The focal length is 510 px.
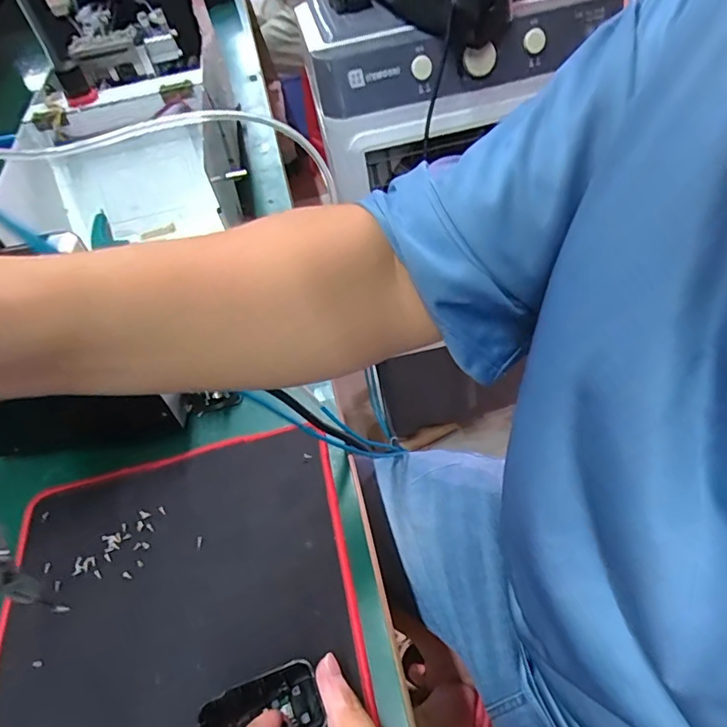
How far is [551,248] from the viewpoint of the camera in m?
0.272

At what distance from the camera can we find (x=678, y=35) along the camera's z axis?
0.731ft

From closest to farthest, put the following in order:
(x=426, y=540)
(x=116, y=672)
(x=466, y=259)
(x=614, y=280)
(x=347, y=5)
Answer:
(x=614, y=280) → (x=466, y=259) → (x=116, y=672) → (x=426, y=540) → (x=347, y=5)

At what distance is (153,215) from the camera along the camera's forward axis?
0.684 m

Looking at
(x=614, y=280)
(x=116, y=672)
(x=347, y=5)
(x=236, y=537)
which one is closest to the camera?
(x=614, y=280)

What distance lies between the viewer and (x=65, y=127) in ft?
2.074

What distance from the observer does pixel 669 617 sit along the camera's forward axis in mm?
224

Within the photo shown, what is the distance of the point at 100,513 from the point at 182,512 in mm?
70

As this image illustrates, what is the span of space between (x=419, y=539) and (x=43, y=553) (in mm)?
335

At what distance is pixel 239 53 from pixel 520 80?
36.52 inches

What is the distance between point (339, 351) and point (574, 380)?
13.3cm

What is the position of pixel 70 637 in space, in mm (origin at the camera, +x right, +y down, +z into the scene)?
(-211, 200, 354)

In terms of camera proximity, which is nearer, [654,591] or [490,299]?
[654,591]

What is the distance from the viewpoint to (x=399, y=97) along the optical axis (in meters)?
0.704

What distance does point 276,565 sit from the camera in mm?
382

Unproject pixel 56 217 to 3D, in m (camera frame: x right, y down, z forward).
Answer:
(-0.362, -0.165, 0.647)

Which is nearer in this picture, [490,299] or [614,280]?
[614,280]

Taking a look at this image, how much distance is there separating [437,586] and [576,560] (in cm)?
24.7

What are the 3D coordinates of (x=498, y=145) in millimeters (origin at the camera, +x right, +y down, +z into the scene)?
(73, -113, 286)

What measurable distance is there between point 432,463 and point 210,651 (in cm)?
30.1

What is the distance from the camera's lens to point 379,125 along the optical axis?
2.381 feet

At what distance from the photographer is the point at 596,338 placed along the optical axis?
9.37 inches

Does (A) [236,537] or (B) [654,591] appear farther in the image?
(A) [236,537]
